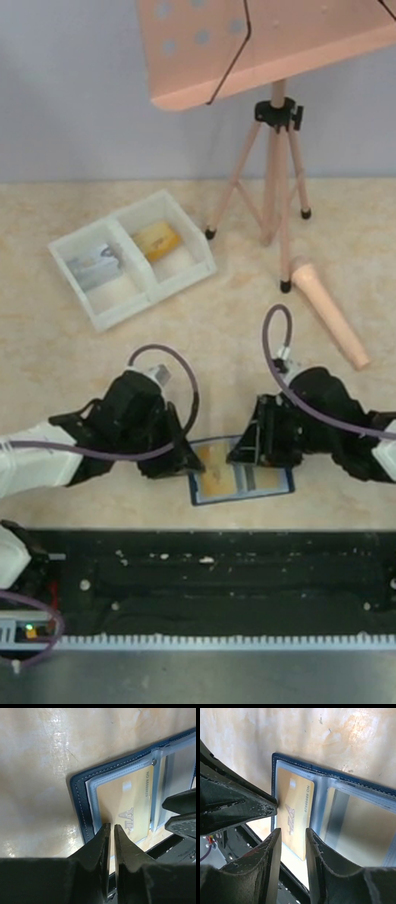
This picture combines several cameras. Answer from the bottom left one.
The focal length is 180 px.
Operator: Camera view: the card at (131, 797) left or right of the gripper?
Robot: right
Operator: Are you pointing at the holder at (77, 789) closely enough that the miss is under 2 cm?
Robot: No
